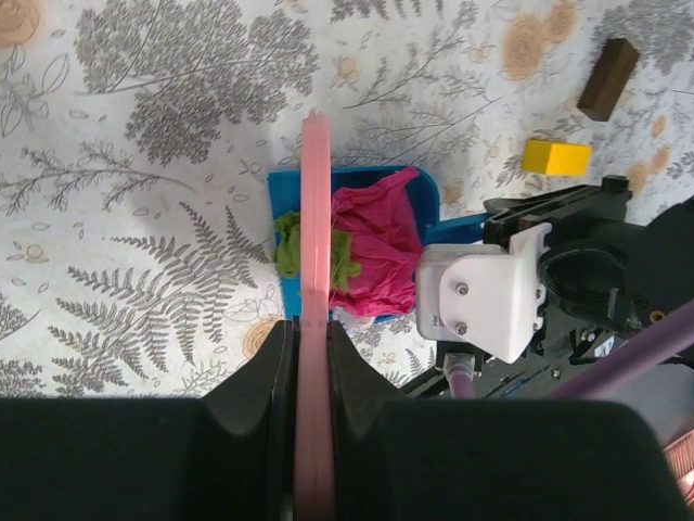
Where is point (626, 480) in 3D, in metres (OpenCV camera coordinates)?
(0.019, 0.015, 0.032)

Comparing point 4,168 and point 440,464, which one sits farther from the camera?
point 4,168

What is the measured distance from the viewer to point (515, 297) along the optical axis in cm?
20.6

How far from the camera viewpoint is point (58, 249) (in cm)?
24.5

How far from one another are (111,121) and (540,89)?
323 mm

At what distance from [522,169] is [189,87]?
11.08 inches

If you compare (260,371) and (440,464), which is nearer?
(440,464)

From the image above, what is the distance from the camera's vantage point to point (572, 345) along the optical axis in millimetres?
533

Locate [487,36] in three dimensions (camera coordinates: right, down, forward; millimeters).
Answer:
(101, -161, 342)

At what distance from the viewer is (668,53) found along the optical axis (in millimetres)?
451

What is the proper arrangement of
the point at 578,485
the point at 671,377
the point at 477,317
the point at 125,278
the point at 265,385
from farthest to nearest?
the point at 671,377 → the point at 125,278 → the point at 477,317 → the point at 265,385 → the point at 578,485

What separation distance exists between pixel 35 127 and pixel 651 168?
54.8 centimetres

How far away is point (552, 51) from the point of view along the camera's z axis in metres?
0.378

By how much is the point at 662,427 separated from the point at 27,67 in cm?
90.7

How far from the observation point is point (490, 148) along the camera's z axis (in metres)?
0.380

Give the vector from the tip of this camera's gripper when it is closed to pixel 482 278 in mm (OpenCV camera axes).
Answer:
(69, -13, 56)

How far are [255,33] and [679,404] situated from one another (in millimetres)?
827

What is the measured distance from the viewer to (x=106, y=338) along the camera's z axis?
0.275 metres

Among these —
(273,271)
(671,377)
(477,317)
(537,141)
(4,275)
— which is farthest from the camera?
(671,377)

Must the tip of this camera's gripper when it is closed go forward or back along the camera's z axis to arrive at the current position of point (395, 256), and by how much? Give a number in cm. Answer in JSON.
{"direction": "forward", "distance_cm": 14.7}

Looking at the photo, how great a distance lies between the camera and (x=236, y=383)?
0.090 meters

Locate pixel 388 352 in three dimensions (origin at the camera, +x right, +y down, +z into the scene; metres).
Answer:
(0.035, 0.078, 0.398)

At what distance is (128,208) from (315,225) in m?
0.173

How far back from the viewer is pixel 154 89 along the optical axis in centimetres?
24.4

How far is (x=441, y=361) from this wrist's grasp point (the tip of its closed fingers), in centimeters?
10.4

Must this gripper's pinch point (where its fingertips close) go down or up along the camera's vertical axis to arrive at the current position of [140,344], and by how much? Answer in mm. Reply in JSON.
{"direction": "down", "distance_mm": 33}

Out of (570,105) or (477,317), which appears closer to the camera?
(477,317)
